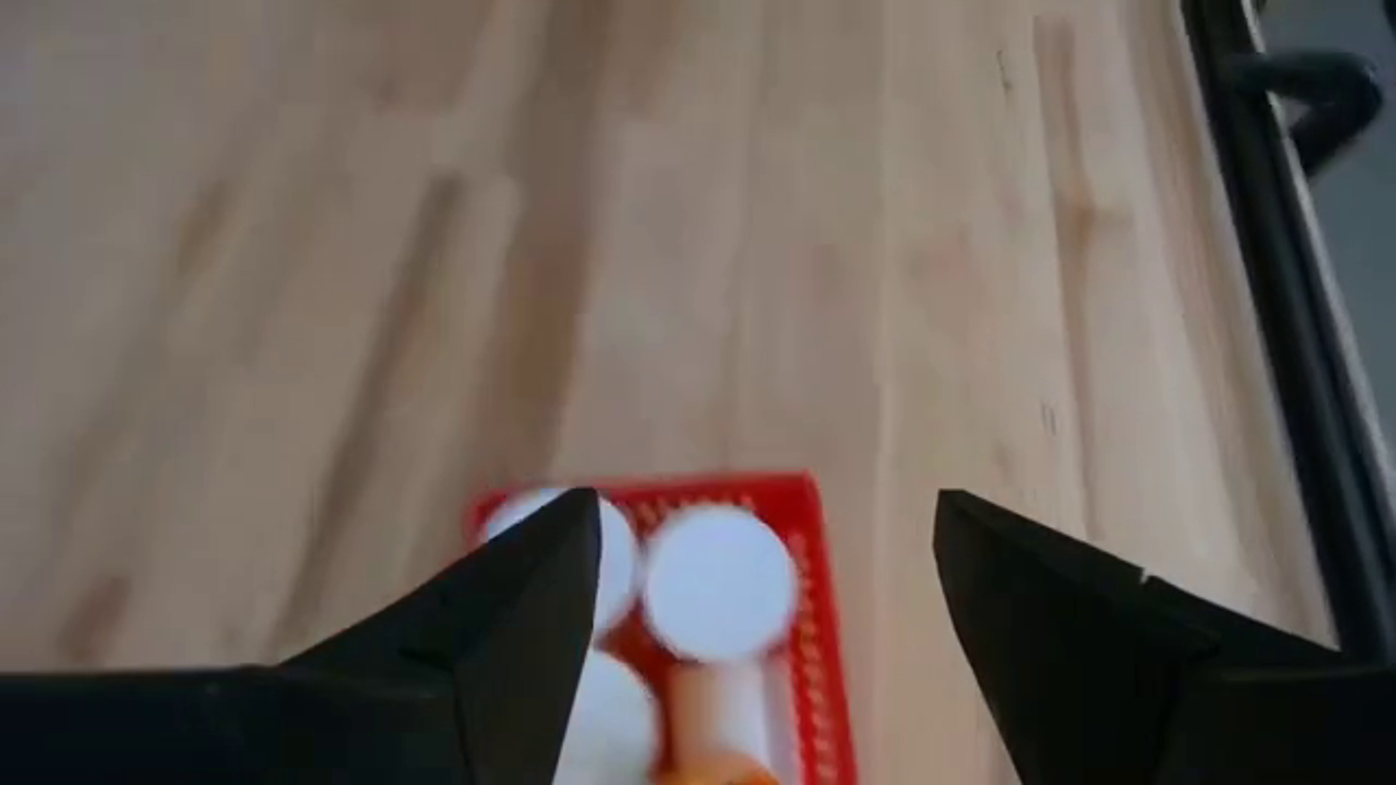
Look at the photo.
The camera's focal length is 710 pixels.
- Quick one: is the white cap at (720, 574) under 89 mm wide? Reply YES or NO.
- YES
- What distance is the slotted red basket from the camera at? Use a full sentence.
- The range from the camera to the slotted red basket is 232 mm.
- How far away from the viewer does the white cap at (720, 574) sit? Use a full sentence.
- From the viewpoint of this photo, the white cap at (720, 574) is 208 mm away.
